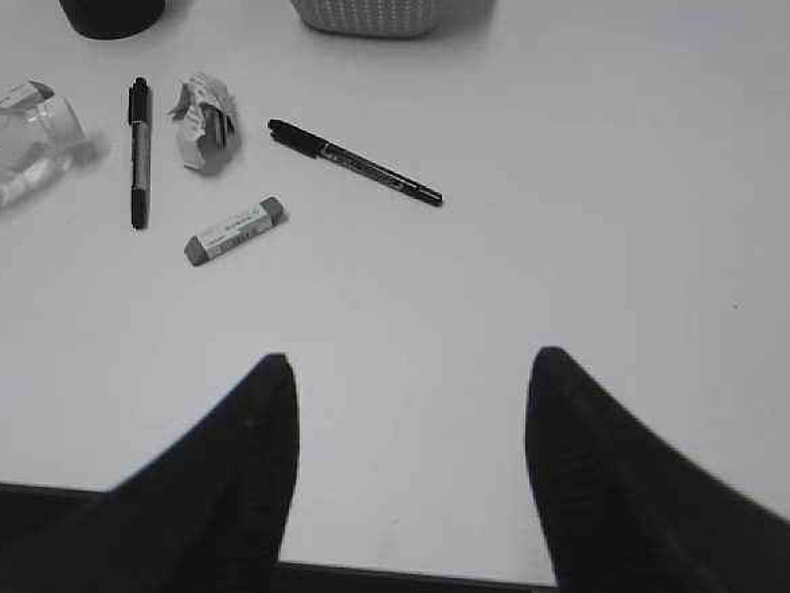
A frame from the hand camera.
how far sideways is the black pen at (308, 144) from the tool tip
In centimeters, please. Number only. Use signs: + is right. -6.8
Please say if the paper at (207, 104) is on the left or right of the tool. left
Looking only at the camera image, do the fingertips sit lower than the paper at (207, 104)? yes
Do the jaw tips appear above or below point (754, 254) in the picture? below
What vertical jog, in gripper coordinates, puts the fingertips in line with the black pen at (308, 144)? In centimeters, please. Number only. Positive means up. -4.0
